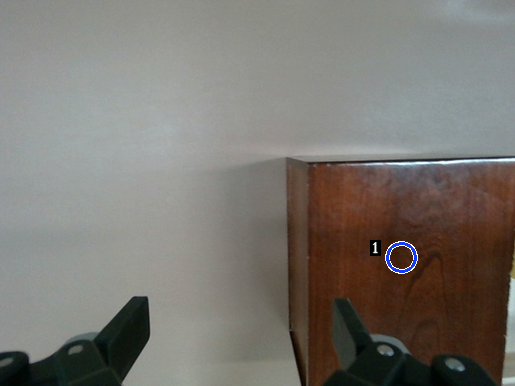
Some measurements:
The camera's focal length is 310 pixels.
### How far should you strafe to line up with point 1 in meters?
right 0.183 meters

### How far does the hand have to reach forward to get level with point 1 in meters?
0.214 meters

